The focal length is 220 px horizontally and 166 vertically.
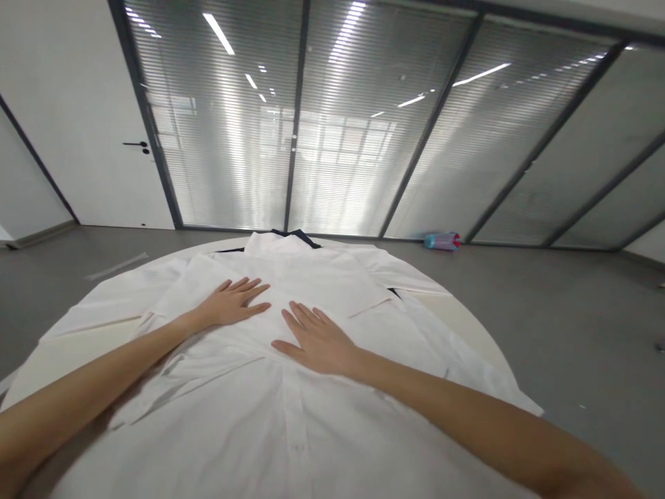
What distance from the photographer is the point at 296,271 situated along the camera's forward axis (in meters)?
0.56

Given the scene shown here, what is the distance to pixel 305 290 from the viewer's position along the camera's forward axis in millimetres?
488

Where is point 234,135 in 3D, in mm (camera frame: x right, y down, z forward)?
(-1430, -2192, 3039)

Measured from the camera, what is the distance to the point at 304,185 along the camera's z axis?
4.46m

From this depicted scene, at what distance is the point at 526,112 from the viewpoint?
2200 mm

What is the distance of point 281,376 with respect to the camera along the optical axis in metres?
0.31

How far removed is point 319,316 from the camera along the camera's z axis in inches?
16.48

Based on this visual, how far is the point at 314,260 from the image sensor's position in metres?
0.61

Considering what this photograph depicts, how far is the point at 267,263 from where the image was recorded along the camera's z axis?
567 mm

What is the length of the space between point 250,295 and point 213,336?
0.12 m

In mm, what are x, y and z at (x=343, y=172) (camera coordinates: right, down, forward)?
(266, -2806, 6118)

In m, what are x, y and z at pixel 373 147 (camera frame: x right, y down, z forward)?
(1.027, -3.526, 5.908)

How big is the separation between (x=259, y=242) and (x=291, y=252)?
10.2cm

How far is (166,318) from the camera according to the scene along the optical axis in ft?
1.20

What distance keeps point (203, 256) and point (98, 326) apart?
0.27m
